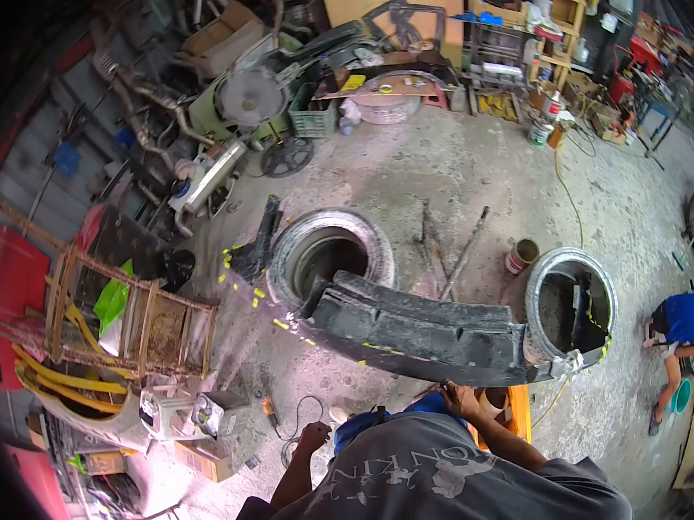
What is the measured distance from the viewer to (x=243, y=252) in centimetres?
117.3

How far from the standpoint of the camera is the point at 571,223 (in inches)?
56.32

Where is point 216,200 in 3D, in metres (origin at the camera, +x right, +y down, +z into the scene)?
(-1.169, -0.523, 2.122)

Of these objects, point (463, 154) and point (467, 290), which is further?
point (463, 154)

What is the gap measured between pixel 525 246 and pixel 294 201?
5.474 feet

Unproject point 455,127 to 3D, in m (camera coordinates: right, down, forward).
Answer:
(0.915, -1.146, 1.947)

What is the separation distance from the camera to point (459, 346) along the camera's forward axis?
0.901 metres

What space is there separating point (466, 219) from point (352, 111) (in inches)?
51.14

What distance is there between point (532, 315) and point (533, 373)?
369 millimetres

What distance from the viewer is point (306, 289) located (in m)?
1.627

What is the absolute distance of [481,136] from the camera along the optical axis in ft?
6.166

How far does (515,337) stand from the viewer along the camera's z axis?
876mm

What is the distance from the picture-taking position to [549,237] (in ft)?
4.679

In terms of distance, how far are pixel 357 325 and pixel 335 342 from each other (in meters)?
0.194

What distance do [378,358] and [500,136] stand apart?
216.6 cm

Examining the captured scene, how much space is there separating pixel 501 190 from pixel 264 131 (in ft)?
6.861

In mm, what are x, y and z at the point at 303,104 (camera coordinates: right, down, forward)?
(-425, -1419, 2114)

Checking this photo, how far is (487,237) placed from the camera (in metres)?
1.532

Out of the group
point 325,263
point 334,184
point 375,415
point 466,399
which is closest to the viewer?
point 466,399

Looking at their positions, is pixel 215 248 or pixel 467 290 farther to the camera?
pixel 215 248

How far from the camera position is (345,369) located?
1.464m

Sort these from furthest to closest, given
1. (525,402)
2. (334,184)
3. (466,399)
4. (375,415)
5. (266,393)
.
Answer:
(334,184)
(266,393)
(525,402)
(375,415)
(466,399)
